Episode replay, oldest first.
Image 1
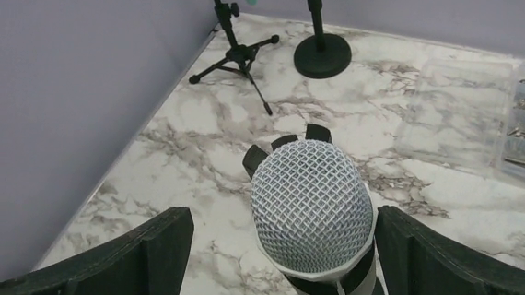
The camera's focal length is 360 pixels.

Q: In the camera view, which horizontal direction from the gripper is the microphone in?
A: right
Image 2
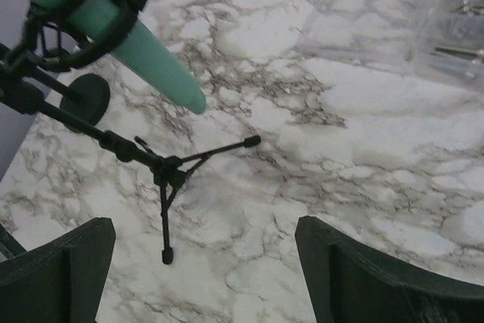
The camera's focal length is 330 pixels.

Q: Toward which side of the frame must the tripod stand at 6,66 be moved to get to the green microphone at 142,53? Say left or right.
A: right
